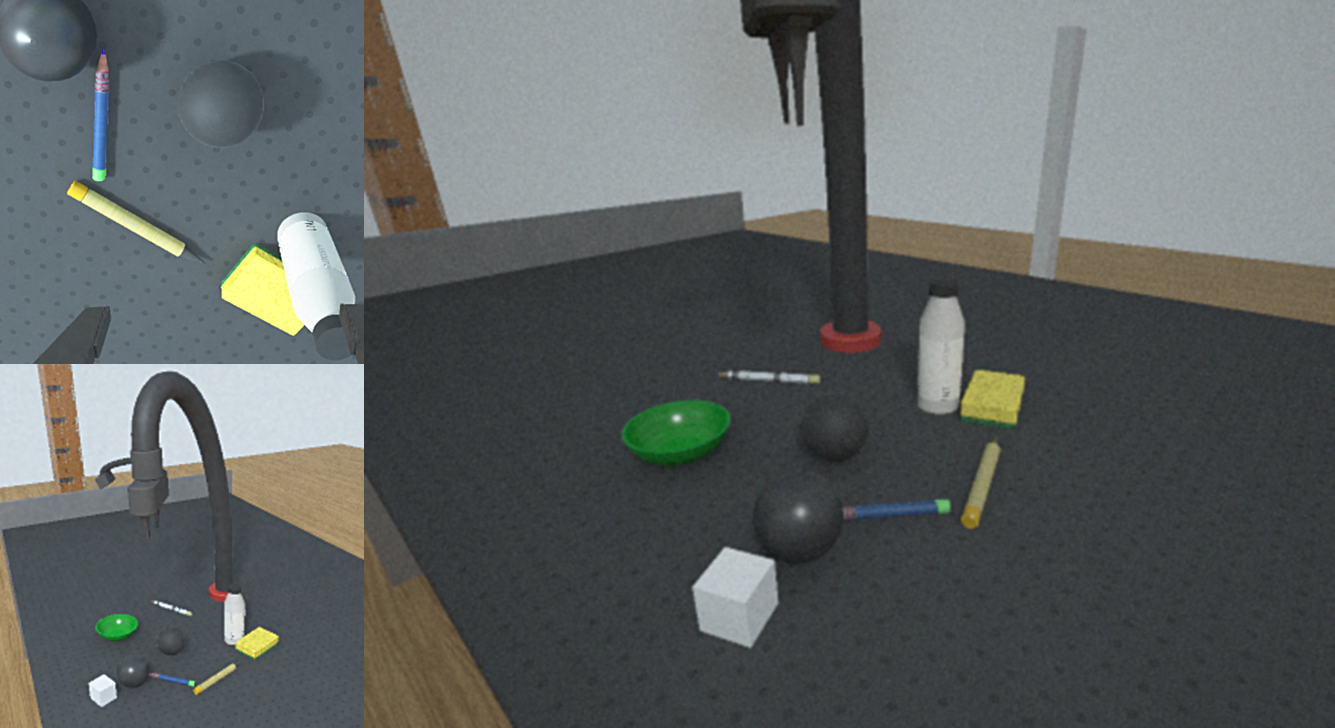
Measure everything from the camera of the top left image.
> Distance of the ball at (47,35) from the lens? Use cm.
33.0 centimetres.
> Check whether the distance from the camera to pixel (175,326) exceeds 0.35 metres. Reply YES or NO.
YES.
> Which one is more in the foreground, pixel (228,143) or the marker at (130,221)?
Pixel (228,143).
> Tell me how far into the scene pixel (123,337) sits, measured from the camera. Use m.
0.525 metres.
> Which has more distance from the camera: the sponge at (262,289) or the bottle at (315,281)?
The sponge.
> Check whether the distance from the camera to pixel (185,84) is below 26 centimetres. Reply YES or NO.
NO.
